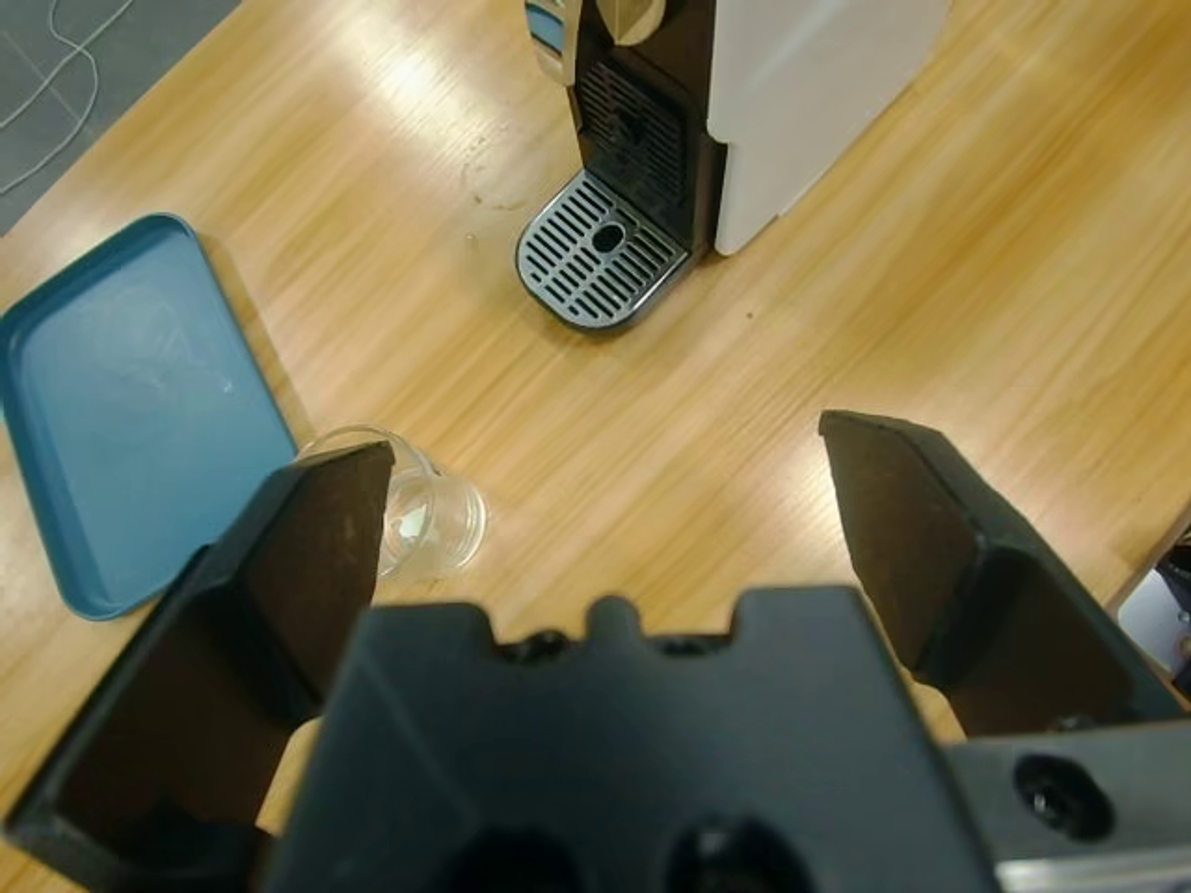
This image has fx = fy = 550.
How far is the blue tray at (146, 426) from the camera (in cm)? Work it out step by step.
Actual size ≈ 17.1 cm
Opposite edges: (20, 468), (252, 358)
Size in the image = √((252 - 20)² + (468 - 358)²) = 257 px
Depth = focal length × actual size / size in the image = 550 × 17.1 / 257 = 36.6 cm
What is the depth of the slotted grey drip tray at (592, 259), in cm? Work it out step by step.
Actual size ≈ 8.4 cm
Opposite edges: (537, 213), (645, 302)
Size in the image = √((645 - 537)² + (302 - 213)²) = 140 px
Depth = focal length × actual size / size in the image = 550 × 8.4 / 140 = 33.0 cm
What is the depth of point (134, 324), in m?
0.364
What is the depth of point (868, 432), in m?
0.103
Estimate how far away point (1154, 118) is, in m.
0.316
